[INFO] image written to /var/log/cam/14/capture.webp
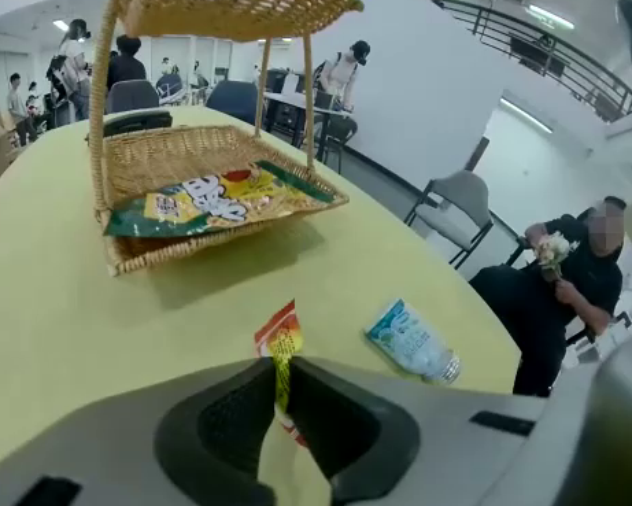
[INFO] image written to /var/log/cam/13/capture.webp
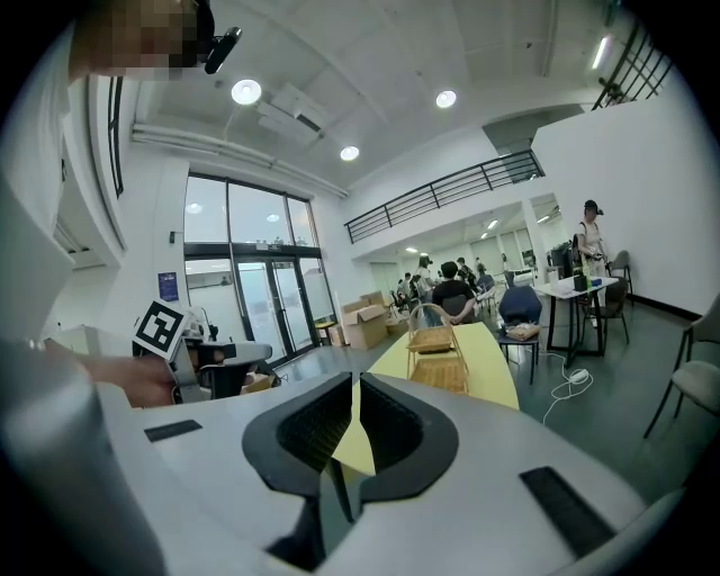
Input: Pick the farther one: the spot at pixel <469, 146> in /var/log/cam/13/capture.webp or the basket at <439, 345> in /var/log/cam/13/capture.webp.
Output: spot at pixel <469, 146> in /var/log/cam/13/capture.webp
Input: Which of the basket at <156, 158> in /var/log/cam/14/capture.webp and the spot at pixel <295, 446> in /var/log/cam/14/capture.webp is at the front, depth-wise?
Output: spot at pixel <295, 446> in /var/log/cam/14/capture.webp
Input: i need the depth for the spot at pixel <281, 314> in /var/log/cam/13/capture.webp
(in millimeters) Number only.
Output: 3611
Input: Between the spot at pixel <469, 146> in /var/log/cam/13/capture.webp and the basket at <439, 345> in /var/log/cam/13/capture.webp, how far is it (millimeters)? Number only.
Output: 5688
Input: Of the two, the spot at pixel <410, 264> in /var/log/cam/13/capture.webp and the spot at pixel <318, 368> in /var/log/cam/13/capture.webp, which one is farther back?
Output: spot at pixel <410, 264> in /var/log/cam/13/capture.webp
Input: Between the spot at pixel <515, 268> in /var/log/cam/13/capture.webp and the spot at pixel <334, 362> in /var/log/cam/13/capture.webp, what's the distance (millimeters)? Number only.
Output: 7359
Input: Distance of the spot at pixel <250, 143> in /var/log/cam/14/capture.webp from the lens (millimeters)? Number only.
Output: 295
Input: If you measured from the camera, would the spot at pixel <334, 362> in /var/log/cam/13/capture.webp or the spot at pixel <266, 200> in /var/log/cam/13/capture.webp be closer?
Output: spot at pixel <334, 362> in /var/log/cam/13/capture.webp
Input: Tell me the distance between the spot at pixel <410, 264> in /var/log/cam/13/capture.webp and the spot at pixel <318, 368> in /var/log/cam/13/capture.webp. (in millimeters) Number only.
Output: 5555
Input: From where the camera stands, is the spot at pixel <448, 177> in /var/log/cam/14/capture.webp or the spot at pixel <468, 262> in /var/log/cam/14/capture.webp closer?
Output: spot at pixel <448, 177> in /var/log/cam/14/capture.webp
